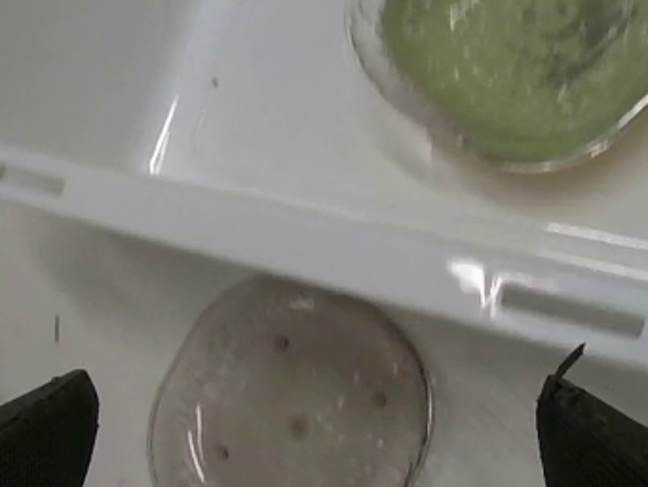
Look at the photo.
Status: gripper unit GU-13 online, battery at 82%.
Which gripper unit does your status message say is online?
The gripper unit online is GU-13.
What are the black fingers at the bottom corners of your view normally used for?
Gripping and picking things up.
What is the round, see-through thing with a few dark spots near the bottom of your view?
It looks like a clear, shallow dish or lid.
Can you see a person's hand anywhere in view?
No, there isn't one.
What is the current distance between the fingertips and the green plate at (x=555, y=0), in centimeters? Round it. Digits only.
29
